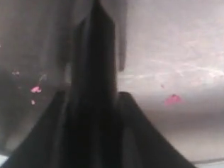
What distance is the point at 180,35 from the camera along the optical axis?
4.42 inches

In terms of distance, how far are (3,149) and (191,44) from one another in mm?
80

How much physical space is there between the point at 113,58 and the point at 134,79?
0.054ft

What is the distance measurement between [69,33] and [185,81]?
0.045 meters

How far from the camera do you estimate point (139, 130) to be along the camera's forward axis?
0.338ft

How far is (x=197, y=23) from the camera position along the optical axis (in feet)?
0.360

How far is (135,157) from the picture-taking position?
9.6cm

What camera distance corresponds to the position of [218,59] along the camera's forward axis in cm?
12.0

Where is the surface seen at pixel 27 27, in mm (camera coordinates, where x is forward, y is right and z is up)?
(107, -27, 18)

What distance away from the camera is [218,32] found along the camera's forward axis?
11.3 centimetres

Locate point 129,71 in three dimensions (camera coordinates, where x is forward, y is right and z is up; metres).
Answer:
(0.121, 0.006, 0.004)

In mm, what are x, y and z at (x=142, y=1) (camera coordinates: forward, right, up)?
(103, 9, 25)

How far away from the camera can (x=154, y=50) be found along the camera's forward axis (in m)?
0.115

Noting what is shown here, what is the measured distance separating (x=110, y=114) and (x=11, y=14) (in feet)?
0.142

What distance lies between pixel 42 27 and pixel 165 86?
0.049 meters

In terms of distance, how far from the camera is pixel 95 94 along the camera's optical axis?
10.7 centimetres

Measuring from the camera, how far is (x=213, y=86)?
12.8 cm
